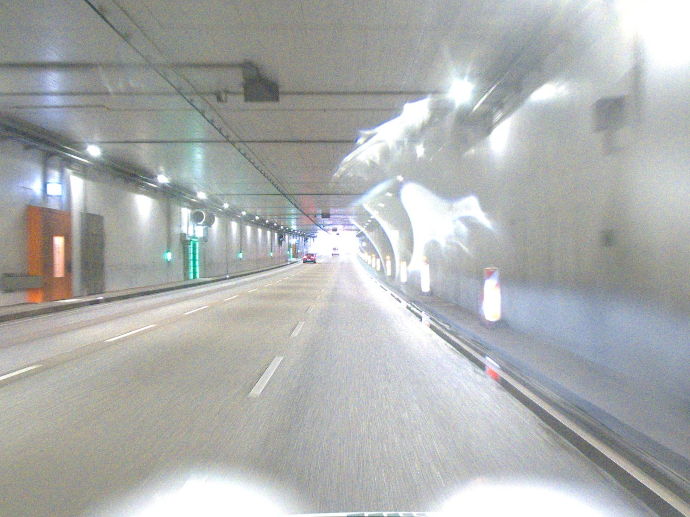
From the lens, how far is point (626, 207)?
8315 millimetres

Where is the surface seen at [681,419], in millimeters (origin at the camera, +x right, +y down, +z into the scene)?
(3023, 1384, 6179)

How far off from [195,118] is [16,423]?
44.7 ft

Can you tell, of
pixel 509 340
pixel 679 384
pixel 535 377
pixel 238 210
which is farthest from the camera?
pixel 238 210

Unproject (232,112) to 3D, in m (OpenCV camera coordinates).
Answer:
(-2.90, -3.61, 18.08)

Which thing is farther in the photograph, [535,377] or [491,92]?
[491,92]

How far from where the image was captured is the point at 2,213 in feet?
61.3

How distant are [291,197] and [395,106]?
27009 mm

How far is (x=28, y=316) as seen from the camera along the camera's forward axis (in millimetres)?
16814

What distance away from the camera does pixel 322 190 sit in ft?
130

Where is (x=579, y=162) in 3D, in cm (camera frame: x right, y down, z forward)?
(342, -134, 1007)

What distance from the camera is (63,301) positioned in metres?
19.7

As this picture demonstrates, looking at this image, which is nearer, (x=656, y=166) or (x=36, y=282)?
(x=656, y=166)

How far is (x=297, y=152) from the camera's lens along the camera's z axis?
81.7 feet

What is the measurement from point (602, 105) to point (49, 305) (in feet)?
48.6

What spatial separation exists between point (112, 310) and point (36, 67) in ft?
22.0

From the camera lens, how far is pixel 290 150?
971 inches

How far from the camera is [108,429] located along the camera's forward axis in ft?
20.5

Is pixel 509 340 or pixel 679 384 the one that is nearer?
pixel 679 384

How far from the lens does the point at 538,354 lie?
34.1 feet

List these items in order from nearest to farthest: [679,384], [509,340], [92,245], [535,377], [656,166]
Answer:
[679,384] < [656,166] < [535,377] < [509,340] < [92,245]

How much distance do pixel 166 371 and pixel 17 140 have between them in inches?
513

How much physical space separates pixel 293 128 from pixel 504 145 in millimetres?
7427
